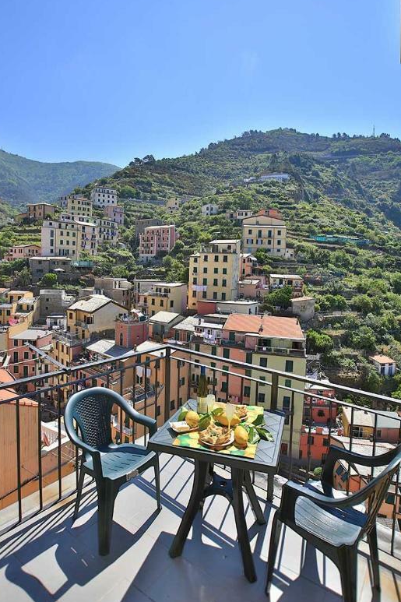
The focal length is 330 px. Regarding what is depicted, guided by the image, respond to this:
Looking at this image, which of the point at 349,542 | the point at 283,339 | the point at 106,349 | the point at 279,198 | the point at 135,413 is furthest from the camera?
the point at 279,198

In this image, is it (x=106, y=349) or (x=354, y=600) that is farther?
(x=106, y=349)

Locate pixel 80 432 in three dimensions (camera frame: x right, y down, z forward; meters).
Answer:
(-0.88, 0.96, 2.44)

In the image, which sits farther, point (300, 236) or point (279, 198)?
point (279, 198)

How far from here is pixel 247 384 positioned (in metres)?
21.7

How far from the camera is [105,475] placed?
2085 millimetres

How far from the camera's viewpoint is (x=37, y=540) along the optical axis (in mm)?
2206

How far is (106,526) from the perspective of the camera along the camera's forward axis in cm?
208

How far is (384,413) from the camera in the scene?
2.25m

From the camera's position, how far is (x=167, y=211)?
71.8 meters

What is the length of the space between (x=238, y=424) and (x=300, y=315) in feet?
107

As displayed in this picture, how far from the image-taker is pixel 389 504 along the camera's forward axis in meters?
13.0

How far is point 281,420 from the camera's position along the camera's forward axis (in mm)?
2308

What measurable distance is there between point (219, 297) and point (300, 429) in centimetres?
1544

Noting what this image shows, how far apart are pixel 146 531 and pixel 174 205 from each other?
241ft

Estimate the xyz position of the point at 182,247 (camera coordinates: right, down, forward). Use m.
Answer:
(-2.67, -8.17, 49.12)

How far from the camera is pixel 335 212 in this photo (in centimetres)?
6679

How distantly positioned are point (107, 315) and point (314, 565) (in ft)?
92.2

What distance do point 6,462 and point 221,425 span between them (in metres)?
6.39

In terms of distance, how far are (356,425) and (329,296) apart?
20.0m

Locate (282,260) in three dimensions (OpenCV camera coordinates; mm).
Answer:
(11116, -5598, 44635)

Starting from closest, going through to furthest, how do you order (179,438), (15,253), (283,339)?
(179,438) < (283,339) < (15,253)

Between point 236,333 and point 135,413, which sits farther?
point 236,333
